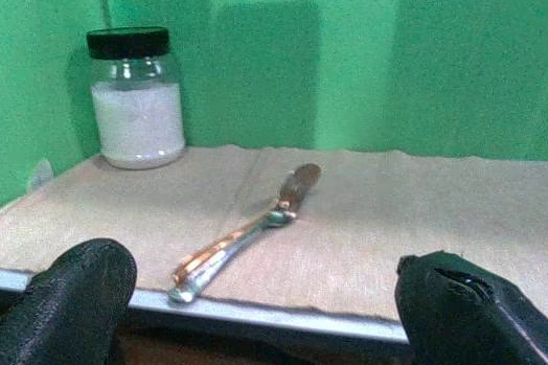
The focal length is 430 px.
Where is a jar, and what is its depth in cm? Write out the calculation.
Position in the image: (138, 97)
Opposite edges: (93, 102), (178, 93)
Span in the image = sqrt((178 - 93)^2 + (102 - 93)^2) = 85 px
Real span ≈ 10.3 cm
Depth = focal length * real span / span in the image = 430 * 10.3 / 85 = 52.1 cm
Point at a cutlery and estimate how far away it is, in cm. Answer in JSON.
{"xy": [242, 234], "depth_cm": 36.5}
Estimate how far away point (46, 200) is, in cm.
46.2
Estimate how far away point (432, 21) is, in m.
0.458
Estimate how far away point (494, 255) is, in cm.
33.0
